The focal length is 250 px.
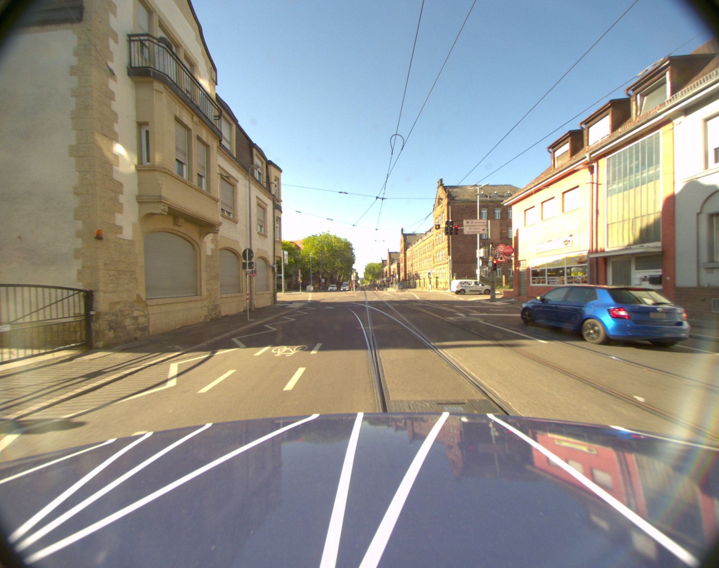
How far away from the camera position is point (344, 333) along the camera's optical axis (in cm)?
834

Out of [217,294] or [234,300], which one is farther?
[234,300]

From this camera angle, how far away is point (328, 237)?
7376cm

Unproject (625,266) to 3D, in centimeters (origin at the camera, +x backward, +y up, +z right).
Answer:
(-1190, 98, 1250)

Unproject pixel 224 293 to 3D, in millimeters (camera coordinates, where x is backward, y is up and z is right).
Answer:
(-12073, -337, -6539)

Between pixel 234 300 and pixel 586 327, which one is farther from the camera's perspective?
pixel 234 300

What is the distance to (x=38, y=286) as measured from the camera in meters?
6.35

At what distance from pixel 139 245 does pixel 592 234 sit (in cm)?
1885

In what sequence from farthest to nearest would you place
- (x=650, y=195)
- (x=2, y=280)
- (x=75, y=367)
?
(x=650, y=195), (x=2, y=280), (x=75, y=367)

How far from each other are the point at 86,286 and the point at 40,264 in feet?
4.13

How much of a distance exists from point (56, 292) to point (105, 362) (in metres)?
2.43

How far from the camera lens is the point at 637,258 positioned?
1068cm

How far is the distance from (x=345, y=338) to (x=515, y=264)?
55.5ft

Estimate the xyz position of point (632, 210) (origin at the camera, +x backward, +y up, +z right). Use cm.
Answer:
(-1069, 324, 1151)

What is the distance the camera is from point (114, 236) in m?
6.79

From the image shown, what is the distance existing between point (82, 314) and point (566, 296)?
41.1 feet

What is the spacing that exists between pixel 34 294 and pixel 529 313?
41.6ft

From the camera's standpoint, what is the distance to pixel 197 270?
10.3m

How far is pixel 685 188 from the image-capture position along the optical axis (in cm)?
891

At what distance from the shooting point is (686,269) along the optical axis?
893 cm

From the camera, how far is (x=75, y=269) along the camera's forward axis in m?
6.36

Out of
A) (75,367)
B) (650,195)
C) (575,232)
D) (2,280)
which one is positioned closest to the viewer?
(75,367)

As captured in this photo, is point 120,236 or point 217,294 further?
point 217,294
